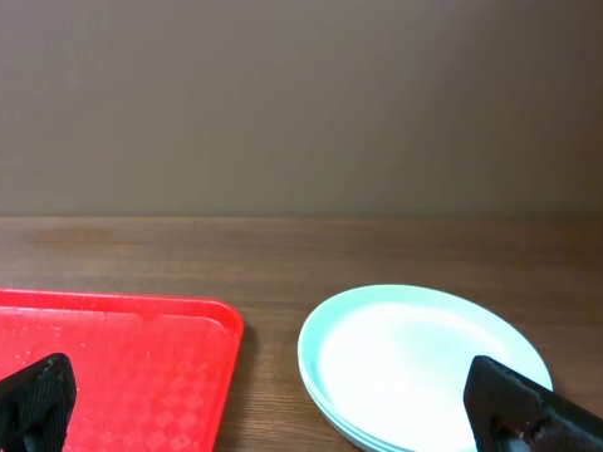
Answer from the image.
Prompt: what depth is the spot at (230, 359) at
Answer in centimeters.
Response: 34.2 cm

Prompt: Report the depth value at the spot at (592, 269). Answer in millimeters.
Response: 500 mm

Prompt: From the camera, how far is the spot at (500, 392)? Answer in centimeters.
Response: 8.4 cm

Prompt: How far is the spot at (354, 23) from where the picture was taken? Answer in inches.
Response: 20.5 in

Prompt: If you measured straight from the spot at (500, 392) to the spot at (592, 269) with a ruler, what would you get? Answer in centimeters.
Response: 51.2 cm

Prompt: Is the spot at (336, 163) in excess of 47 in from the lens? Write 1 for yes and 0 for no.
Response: 0

